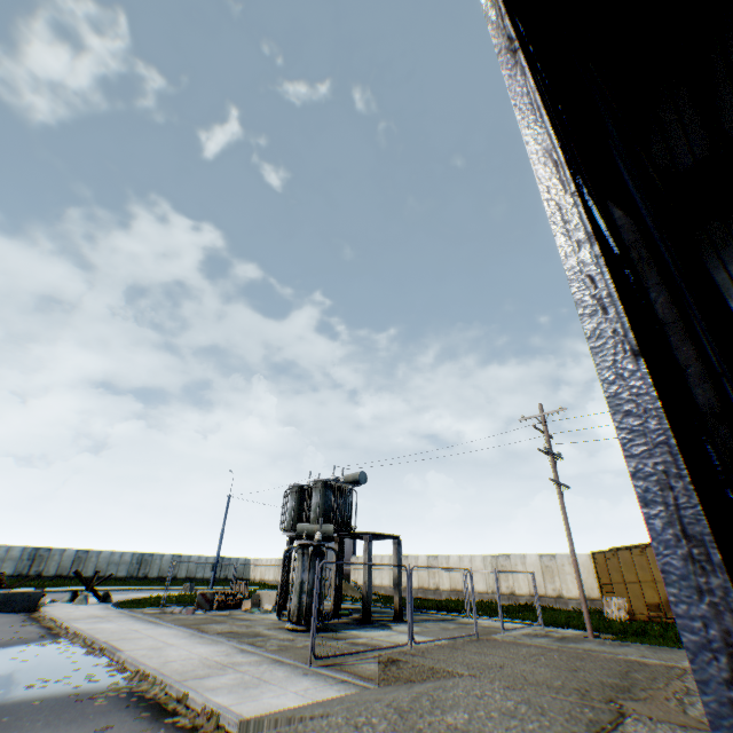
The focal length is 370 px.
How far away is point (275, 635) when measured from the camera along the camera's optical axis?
12.4m

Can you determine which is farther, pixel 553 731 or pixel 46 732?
pixel 46 732

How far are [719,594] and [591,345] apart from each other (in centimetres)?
122

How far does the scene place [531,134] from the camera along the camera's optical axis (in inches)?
122

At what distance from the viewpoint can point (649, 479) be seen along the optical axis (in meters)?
1.70

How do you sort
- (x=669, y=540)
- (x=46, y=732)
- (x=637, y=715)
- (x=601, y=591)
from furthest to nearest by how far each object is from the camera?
(x=601, y=591), (x=46, y=732), (x=637, y=715), (x=669, y=540)

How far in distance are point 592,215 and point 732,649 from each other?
10.7 feet

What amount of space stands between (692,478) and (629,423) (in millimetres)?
977

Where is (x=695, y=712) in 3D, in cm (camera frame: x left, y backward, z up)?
(-417, -464, -439)

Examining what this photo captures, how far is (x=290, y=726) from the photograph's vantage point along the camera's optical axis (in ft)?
12.6

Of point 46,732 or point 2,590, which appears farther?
point 2,590

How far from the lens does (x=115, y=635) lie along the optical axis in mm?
11461

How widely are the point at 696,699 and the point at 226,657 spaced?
932cm

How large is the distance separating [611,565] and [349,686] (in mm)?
20879

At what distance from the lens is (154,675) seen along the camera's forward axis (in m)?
7.59

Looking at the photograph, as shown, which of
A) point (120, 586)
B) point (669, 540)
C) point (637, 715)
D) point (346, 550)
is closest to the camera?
point (669, 540)

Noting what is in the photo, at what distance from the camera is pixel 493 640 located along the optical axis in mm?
9352

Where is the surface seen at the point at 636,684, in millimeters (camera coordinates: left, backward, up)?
(-4298, -5840, -5064)

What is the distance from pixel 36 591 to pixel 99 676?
51.8 ft

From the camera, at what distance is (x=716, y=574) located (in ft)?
4.75

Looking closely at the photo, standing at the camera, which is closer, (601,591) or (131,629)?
(131,629)

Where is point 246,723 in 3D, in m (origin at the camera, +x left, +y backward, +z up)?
(1.71, -5.24, -5.10)

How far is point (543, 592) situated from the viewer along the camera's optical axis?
28.1m
